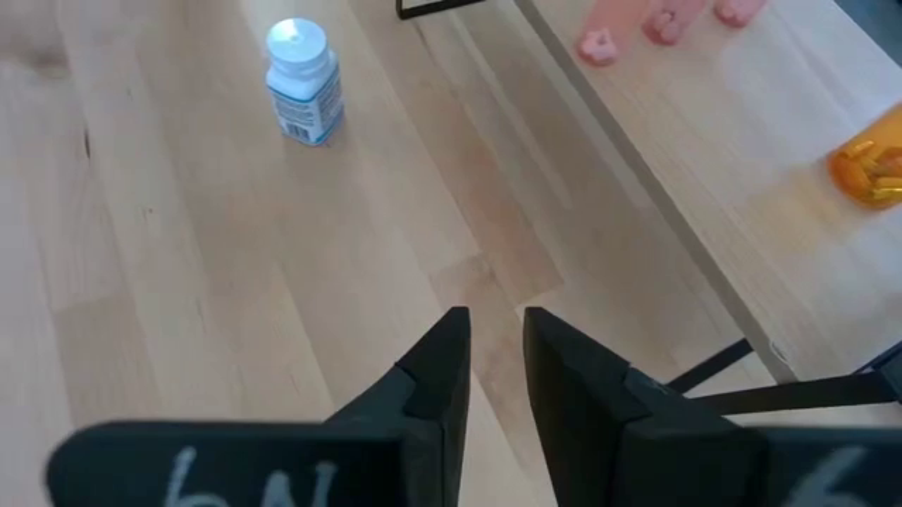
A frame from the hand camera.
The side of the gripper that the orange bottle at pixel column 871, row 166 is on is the right.
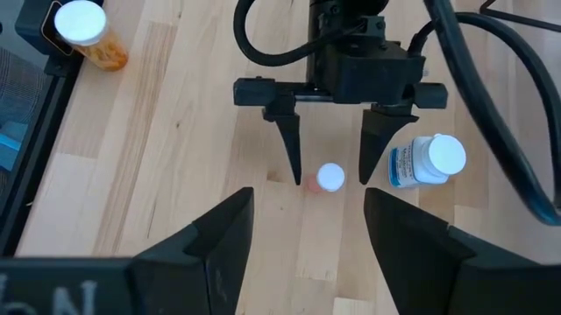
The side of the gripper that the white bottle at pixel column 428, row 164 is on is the right.
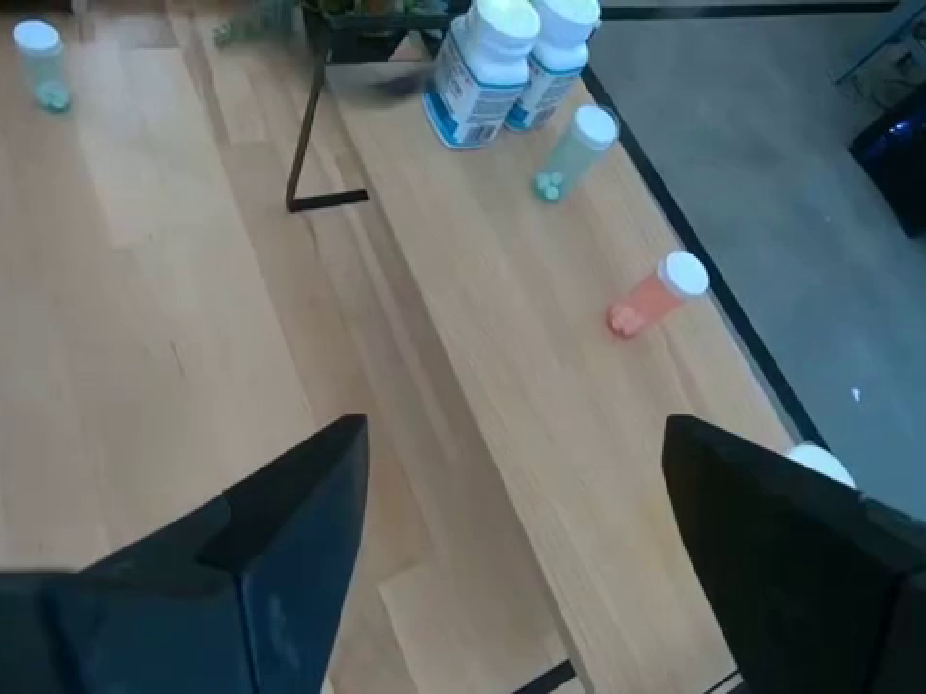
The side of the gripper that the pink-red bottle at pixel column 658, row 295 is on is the right.
